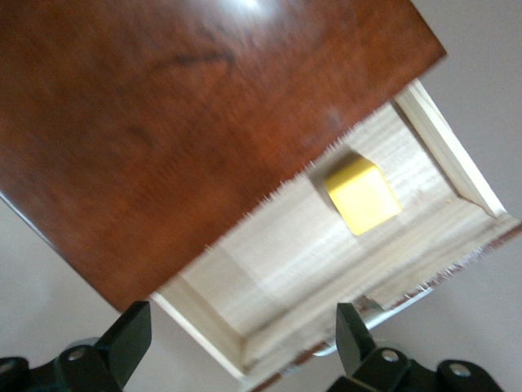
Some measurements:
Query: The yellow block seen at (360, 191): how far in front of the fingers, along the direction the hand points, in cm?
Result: That'd be 12.6cm.
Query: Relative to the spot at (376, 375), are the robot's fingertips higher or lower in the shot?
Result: In the shot, the robot's fingertips appear higher than the spot at (376, 375).
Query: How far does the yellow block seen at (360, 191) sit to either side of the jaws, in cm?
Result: Roughly 9.7cm to the right for the yellow block seen at (360, 191).
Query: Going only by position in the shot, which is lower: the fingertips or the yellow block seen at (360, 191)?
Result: In the shot, the fingertips appear lower than the yellow block seen at (360, 191).
